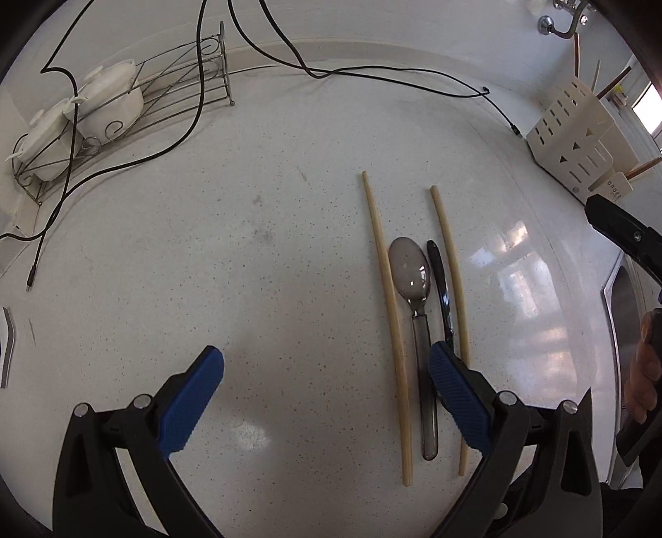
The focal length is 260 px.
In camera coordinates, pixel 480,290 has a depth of 18 cm.
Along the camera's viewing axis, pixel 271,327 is 16 cm out.
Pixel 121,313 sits 14 cm from the camera.
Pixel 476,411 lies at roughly 6 cm from the camera.
